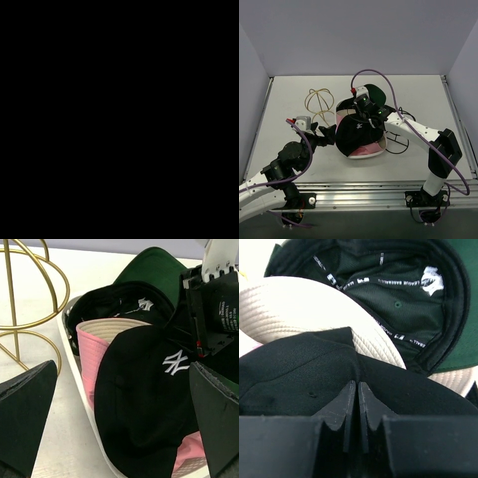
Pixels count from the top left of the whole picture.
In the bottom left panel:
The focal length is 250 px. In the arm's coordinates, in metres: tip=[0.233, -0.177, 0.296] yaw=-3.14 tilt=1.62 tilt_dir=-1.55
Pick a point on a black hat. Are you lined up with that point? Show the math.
Black hat: pixel (146, 398)
Spot straight below the gripper: (69, 475)
Gap right in the picture: about 0.070 m
Gap up in the picture: about 0.067 m
Picture right, in the arm's axes = (cos(yaw), sin(yaw)) = (cos(-3.14), sin(-3.14)) = (-1.000, -0.002)
Picture up, in the arm's axes = (-sin(yaw), cos(yaw)) = (0.002, -1.000)
Move = gap right * picture right + gap up * picture up = 0.070 * (-1.000, -0.002) + 0.067 * (0.002, -1.000) = (-0.070, -0.067) m
Target = tip + move = (0.233, -0.177) + (-0.070, -0.067) = (0.163, -0.244) m
Length of the move = sqrt((-0.070)^2 + (-0.067)^2) = 0.097 m
Lined up (within 0.02 m)? 0.097 >= 0.02, so no
